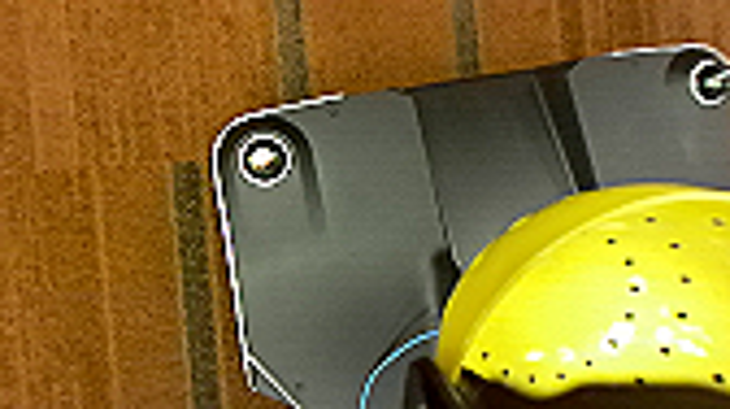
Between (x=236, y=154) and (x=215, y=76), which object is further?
(x=215, y=76)

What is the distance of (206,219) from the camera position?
0.663m

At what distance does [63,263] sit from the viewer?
635 mm

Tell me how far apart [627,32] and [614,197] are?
2.876 ft

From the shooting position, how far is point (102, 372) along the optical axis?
0.648m

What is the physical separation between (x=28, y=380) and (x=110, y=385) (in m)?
0.124

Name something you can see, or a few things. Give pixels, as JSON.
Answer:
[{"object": "yellow bowl", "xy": [597, 293]}]

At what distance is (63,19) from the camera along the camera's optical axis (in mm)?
633

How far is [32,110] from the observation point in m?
0.627

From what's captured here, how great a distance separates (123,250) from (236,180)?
1.199 ft

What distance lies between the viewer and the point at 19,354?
24.76 inches

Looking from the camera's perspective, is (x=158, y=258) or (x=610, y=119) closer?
(x=610, y=119)

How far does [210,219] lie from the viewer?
0.669m

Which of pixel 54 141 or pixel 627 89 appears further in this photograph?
pixel 54 141

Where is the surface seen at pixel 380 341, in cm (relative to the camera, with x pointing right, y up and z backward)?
(1.5, -14.0, -40.4)

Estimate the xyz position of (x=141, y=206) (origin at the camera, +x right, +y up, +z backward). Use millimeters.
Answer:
(-369, -4, -650)

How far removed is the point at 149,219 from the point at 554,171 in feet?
2.020

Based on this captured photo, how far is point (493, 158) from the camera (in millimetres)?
481
